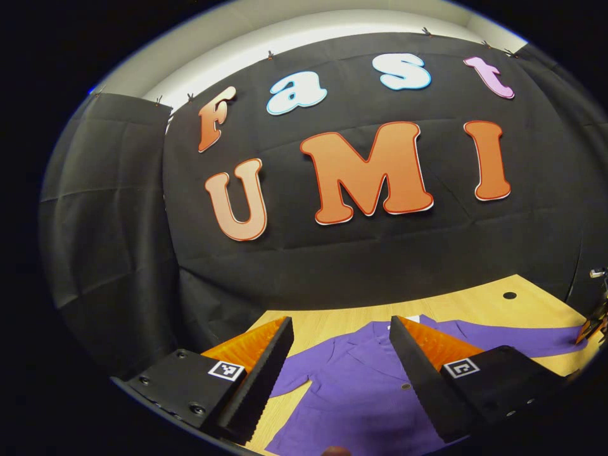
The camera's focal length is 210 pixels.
| the point at [197, 128] compared to the point at [380, 368], nearer | The point at [380, 368] |
| depth order the point at [285, 375] vs the point at [262, 185] - farther | The point at [262, 185] |
| the point at [282, 185] depth (from camera) | 28.3 in |
